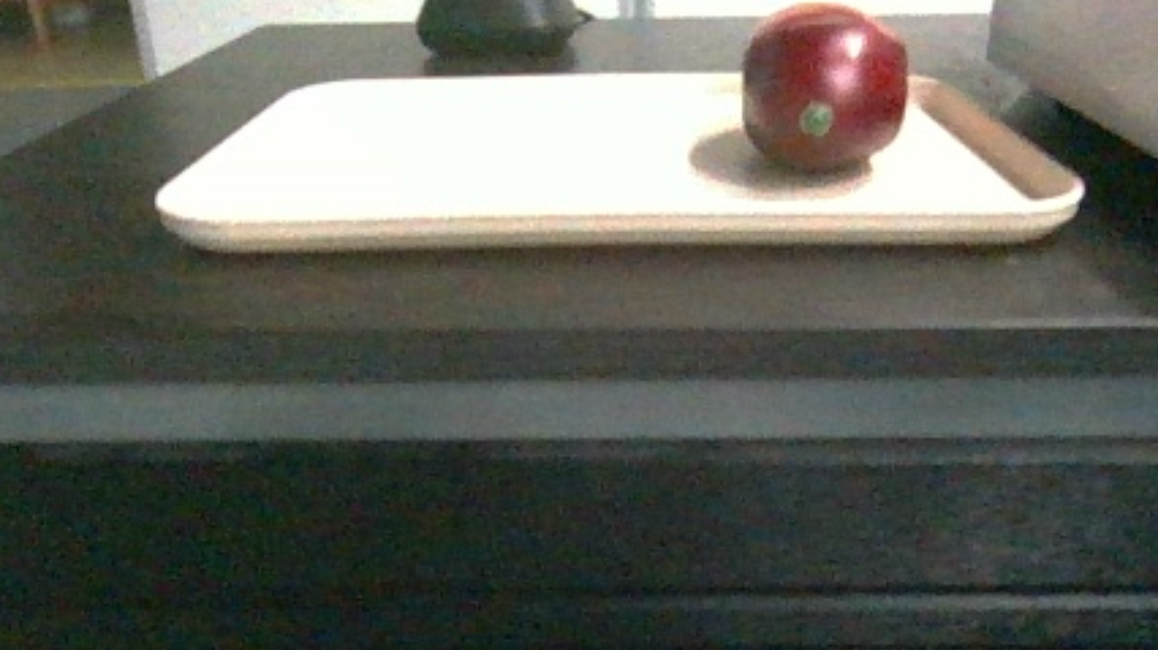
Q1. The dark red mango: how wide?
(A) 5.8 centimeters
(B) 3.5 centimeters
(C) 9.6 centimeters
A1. A

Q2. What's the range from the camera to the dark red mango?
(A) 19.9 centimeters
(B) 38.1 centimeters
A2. B

